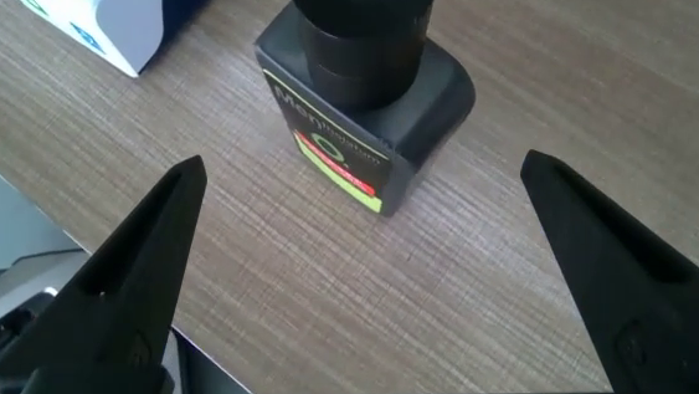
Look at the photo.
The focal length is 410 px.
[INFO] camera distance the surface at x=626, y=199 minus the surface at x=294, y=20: 93 mm
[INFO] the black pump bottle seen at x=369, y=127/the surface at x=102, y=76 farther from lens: the surface at x=102, y=76
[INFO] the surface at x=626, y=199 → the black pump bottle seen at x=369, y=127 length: 167 mm
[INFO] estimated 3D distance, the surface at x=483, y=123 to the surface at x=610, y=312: 149 mm
